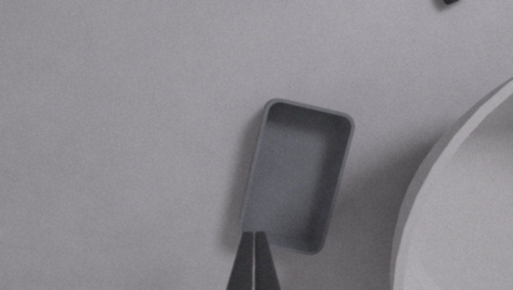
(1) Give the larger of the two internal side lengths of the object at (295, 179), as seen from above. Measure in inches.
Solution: approximately 3.7 inches
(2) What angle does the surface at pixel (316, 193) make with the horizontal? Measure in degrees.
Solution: approximately 0°
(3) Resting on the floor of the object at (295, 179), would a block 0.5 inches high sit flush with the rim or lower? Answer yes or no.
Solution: yes
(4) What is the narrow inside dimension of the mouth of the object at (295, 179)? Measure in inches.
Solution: approximately 2.2 inches
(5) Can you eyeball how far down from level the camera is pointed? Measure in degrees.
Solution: approximately 82°
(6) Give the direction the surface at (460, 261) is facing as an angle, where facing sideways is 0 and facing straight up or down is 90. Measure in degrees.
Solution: approximately 90°
